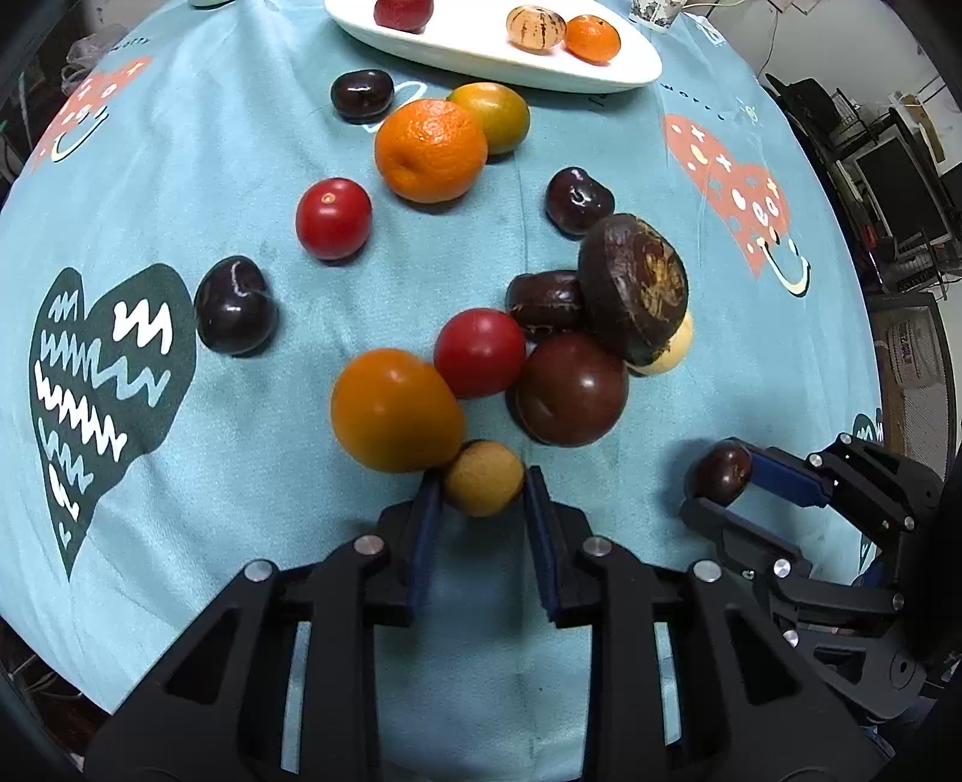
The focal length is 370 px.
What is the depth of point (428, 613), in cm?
11.5
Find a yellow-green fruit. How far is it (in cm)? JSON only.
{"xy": [486, 476], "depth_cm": 11.2}
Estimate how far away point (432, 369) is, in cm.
11.2
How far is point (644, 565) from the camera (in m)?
0.069
